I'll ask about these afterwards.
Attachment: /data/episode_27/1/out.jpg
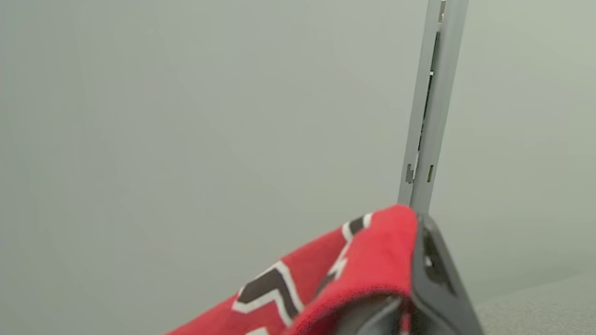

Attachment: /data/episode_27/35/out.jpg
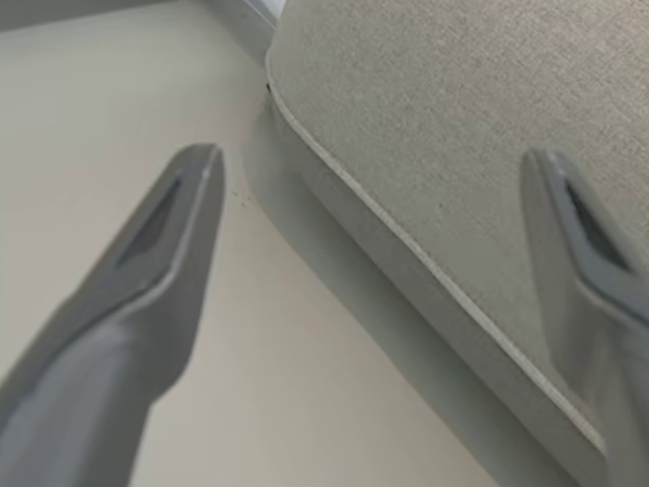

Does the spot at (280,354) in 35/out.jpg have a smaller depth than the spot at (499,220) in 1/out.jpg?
Yes
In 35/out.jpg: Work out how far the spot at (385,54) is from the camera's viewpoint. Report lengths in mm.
460 mm
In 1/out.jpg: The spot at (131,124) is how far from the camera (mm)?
613 mm
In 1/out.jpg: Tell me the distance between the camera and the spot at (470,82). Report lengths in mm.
837 mm
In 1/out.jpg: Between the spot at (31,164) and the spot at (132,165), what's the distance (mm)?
106 mm
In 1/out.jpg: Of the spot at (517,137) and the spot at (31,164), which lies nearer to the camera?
The spot at (31,164)
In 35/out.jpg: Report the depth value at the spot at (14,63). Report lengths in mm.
660 mm
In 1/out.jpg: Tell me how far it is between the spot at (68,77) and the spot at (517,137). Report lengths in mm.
816 mm
